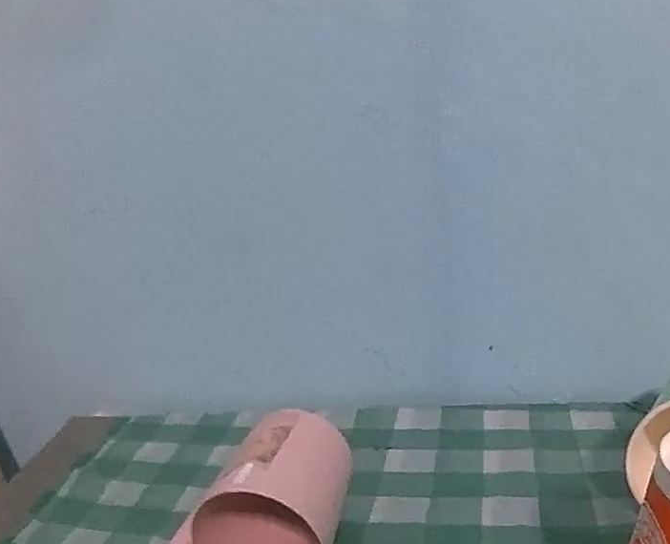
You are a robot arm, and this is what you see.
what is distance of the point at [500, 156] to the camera It's roughly 41.8 cm from the lens.
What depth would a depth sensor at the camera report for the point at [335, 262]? Depth: 46.2 cm.
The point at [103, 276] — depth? Depth: 50.5 cm.
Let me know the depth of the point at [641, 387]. The depth is 43.6 cm.
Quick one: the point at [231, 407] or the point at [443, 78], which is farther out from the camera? The point at [231, 407] is farther.
